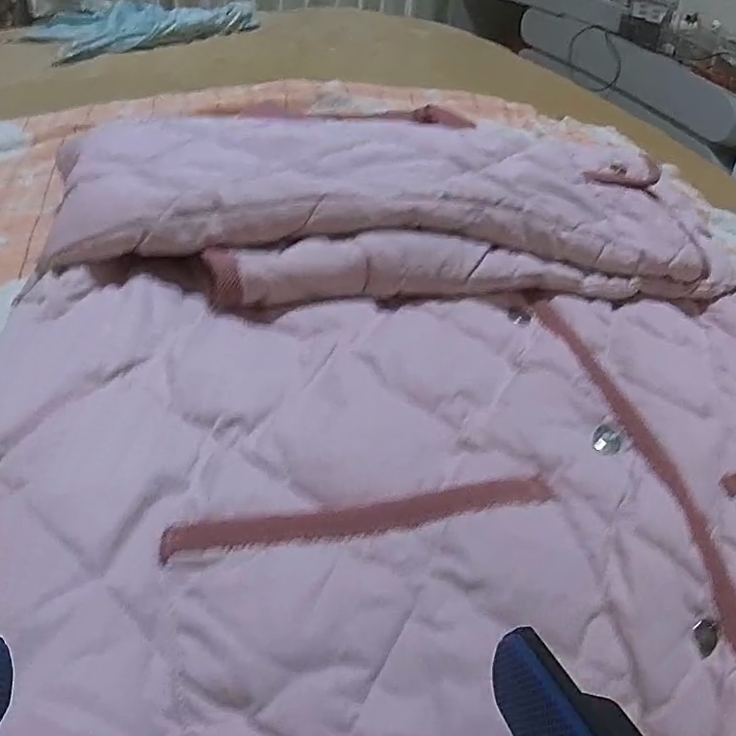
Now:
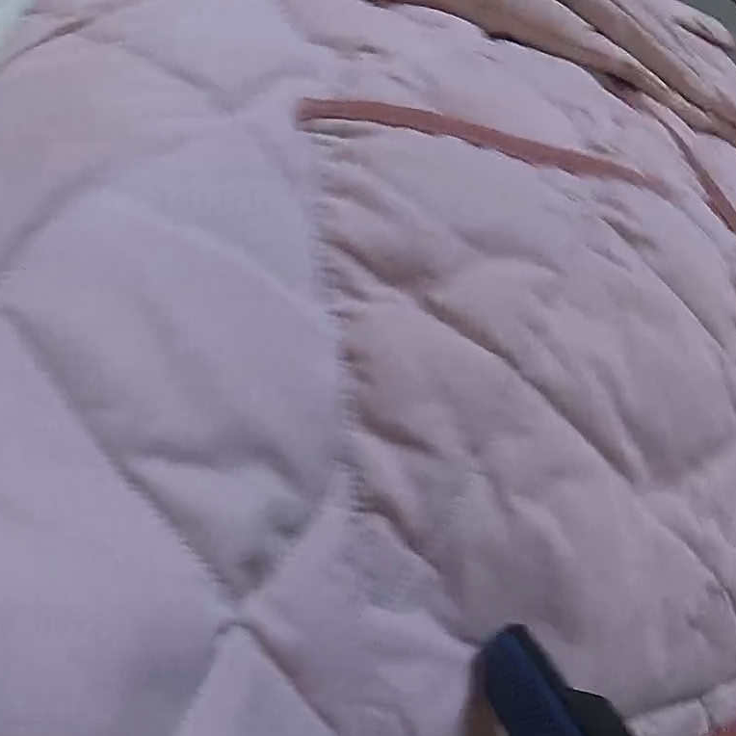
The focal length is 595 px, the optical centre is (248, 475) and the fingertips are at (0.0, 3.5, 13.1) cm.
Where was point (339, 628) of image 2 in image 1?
out of view
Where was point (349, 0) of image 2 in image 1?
[233, 332]
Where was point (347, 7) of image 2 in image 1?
[227, 349]
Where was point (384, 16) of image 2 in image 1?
[265, 345]
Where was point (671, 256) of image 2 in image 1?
[506, 590]
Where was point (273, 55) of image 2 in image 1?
[138, 480]
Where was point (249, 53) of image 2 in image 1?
[115, 490]
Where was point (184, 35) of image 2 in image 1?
[61, 490]
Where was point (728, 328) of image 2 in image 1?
[581, 624]
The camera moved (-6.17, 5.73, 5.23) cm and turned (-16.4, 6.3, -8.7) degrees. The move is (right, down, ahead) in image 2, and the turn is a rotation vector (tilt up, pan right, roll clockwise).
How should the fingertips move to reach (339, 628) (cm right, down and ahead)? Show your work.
Same point in image 1: out of view, so can't triangulate
Estimated depth ≈ 9.8 cm
Right of the camera = (x − centre x) × depth ÷ focal length = (339 − 248) × 9.8 ÷ 595 = 1.5 cm
Down from the camera = (y − centre y) × depth ÷ focal length = (628 − 475) × 9.8 ÷ 595 = 2.5 cm
From the fingertips = (right, down, depth) − fingertips = (1.5, 2.5, 9.8) − (0.0, 3.5, 13.1) = (1.5, -1.0, -3.3) cm
Between the fingers? maybe
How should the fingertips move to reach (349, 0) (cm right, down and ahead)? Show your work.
Same point in image 1: (233, 332)
Lens distortion: too large to triangulate
Estimated depth ≈ 18.5 cm
Right of the camera ≈ 4.2 cm
Down from the camera ≈ -19.6 cm
From the fingertips = (right, down, depth) − fingertips = (4.2, -19.6, 18.5) − (0.0, 3.5, 13.1) = (4.2, -23.1, 5.4) cm
Between the fingers? no
